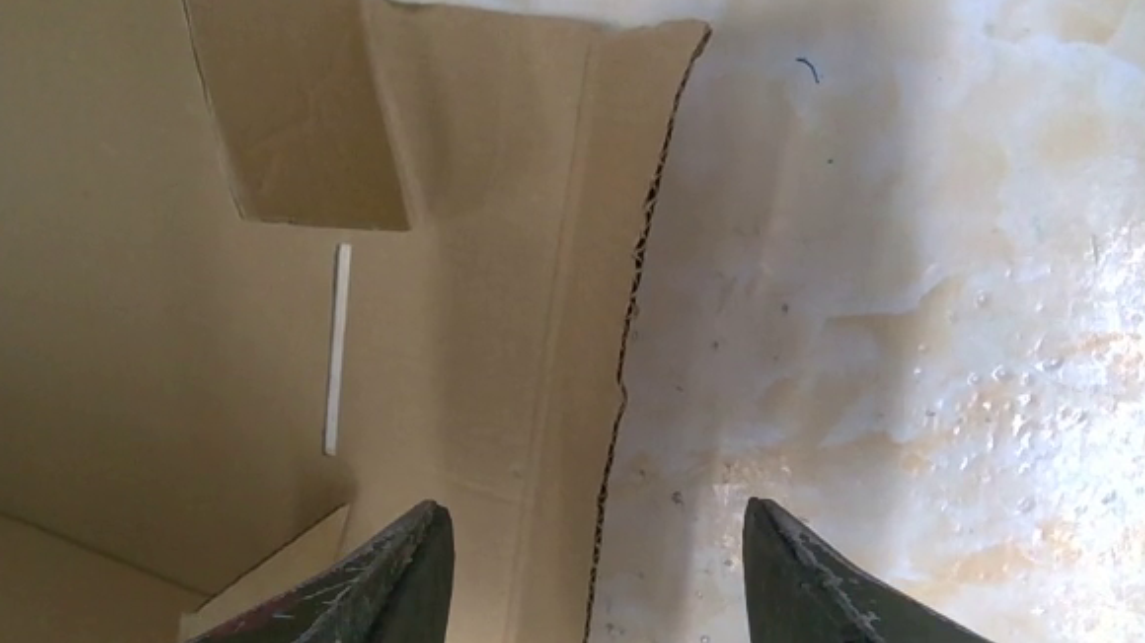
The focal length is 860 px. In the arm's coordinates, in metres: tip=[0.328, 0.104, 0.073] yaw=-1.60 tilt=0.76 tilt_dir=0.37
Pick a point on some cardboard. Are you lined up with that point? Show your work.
Cardboard: pixel (111, 117)
Where the gripper would land if lowered vertically: (686, 446)
Error right in the picture ≈ -0.167 m
Error up in the picture ≈ 0.082 m
Picture right, in the arm's axes = (cos(yaw), sin(yaw)) = (cos(-1.60), sin(-1.60)) = (-0.029, -1.000)
Picture up, in the arm's axes = (-sin(yaw), cos(yaw)) = (1.000, -0.029)
Move = error right × picture right + error up × picture up = -0.167 × (-0.029, -1.000) + 0.082 × (1.000, -0.029) = (0.087, 0.165) m
New position = tip + move = (0.328, 0.104) + (0.087, 0.165) = (0.415, 0.269) m
Length of the move = √(0.087² + 0.165²) = 0.187 m
Lined up (within 0.02 m)? 0.187 ≥ 0.02, so no
